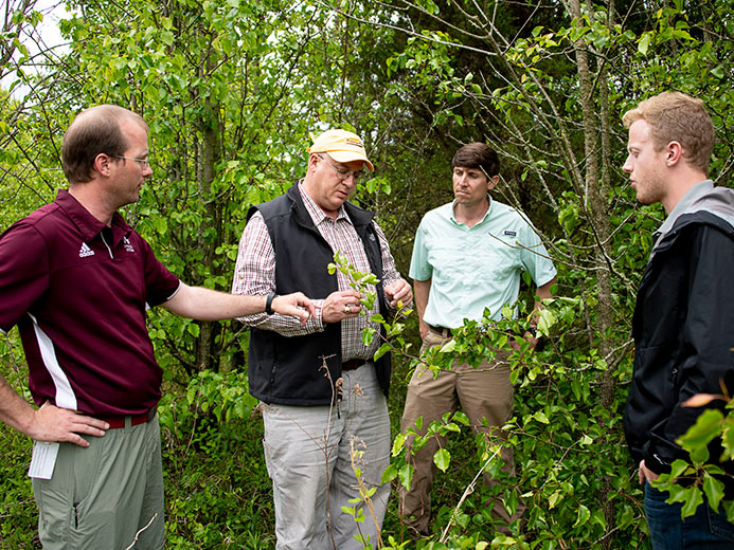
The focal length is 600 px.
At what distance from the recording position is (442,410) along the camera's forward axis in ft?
11.5

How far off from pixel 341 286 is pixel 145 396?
0.95 meters

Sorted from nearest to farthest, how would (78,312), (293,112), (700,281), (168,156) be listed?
(700,281)
(78,312)
(168,156)
(293,112)

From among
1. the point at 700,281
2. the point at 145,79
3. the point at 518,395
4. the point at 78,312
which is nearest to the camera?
the point at 700,281

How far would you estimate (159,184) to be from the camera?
415 cm

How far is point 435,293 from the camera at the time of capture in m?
3.61

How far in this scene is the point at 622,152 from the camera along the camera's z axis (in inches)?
149

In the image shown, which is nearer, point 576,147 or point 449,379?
point 449,379

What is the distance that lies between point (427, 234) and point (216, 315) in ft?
5.17

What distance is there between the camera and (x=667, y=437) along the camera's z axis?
5.50 feet

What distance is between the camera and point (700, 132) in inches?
73.9

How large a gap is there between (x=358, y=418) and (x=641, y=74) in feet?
6.95

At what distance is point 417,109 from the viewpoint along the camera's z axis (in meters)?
5.95

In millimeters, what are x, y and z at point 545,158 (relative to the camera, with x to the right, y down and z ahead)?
(1443, -942, 4766)

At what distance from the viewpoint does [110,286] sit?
84.5 inches

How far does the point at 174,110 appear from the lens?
3793mm

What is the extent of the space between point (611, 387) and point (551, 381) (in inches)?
15.8

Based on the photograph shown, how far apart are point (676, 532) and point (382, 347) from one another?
1130mm

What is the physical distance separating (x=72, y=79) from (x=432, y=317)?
3.02m

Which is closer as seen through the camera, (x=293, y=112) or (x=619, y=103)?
(x=619, y=103)

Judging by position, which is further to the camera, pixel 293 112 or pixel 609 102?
pixel 293 112

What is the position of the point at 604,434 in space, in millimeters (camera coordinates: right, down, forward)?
(986, 662, 2450)

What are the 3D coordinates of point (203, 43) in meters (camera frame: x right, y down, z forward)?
(-1.02, -1.45, 3.77)
